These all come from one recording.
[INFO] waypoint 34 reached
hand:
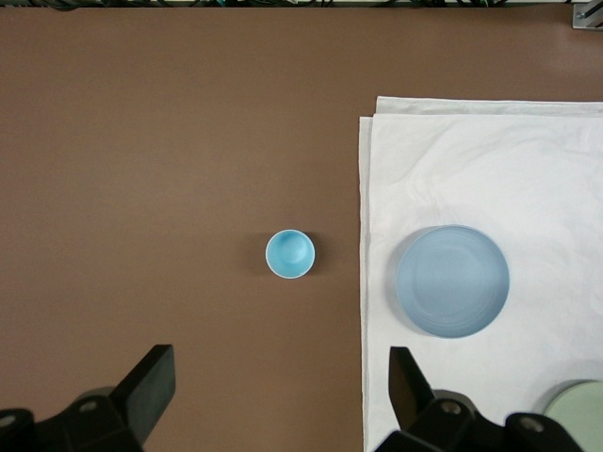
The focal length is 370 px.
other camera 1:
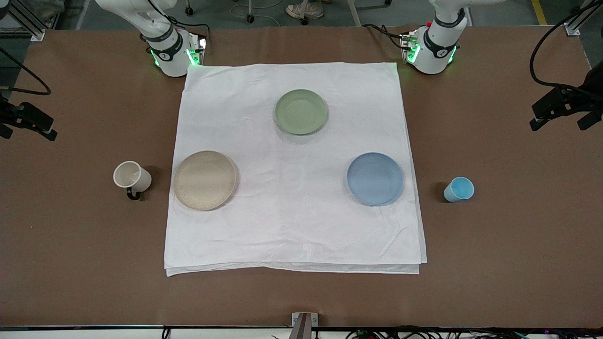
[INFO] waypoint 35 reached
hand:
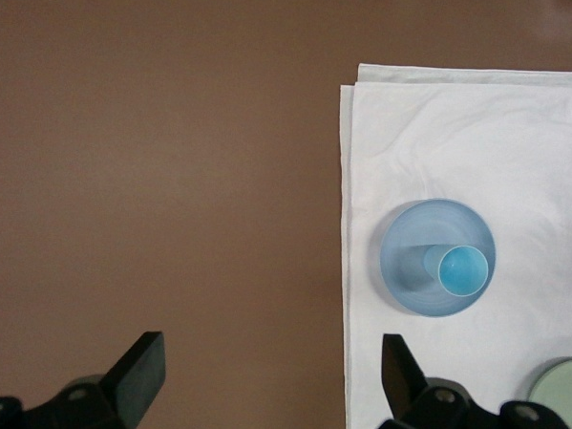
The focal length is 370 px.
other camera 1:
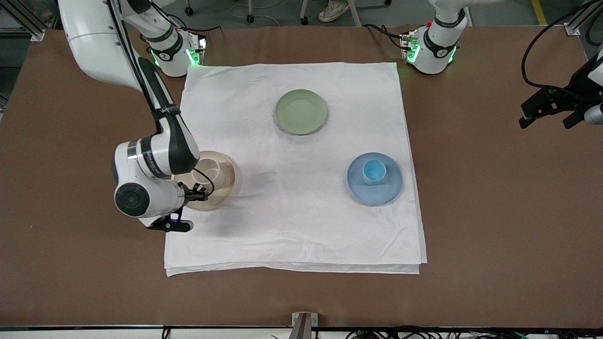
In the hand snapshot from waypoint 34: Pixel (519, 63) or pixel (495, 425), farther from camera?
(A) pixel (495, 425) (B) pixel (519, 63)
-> (B) pixel (519, 63)
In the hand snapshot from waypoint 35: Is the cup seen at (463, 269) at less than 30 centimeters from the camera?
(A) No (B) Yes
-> (A) No
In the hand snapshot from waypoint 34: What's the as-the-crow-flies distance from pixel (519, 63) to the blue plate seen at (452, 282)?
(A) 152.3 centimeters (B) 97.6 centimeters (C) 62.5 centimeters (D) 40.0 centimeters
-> (D) 40.0 centimeters
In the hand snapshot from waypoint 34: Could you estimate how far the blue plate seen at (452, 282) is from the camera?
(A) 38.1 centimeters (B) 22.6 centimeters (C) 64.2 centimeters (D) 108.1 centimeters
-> (C) 64.2 centimeters
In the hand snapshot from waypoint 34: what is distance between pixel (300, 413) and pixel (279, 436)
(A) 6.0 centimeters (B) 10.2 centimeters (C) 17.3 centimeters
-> (A) 6.0 centimeters
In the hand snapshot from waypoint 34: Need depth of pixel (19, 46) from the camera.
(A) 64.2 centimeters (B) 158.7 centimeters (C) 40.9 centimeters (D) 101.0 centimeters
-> (A) 64.2 centimeters
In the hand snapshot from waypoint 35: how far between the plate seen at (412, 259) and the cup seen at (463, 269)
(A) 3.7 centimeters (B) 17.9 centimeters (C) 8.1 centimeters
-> (C) 8.1 centimeters
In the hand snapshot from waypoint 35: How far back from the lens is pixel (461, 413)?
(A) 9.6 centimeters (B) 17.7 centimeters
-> (A) 9.6 centimeters
